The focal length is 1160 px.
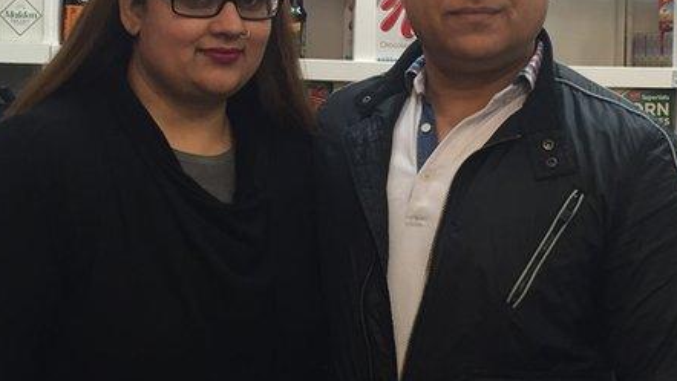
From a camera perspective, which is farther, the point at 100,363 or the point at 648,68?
the point at 648,68

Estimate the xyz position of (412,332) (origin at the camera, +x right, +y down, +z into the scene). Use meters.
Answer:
(0.11, 0.22, 1.78)

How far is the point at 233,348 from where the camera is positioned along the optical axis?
1.79 m

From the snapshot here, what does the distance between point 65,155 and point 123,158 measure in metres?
0.09

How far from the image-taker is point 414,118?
6.35 ft

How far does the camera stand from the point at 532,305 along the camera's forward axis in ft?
5.71

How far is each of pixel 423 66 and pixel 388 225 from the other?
32 centimetres

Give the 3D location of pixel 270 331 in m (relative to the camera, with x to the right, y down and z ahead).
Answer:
(-0.11, 0.22, 1.83)

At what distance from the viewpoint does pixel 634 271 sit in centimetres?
172

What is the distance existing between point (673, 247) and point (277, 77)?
728mm

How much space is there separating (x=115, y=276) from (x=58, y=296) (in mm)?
95

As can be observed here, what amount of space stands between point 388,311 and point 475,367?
160 millimetres

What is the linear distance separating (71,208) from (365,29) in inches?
76.1

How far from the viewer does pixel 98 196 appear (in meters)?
1.76

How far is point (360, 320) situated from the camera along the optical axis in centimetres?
182

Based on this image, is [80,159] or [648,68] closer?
[80,159]

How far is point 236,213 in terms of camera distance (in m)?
1.81

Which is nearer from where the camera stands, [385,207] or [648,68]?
[385,207]

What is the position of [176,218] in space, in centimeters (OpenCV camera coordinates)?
(-25, 4, 177)

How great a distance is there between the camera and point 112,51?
1909mm

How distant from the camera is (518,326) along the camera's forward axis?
68.4 inches
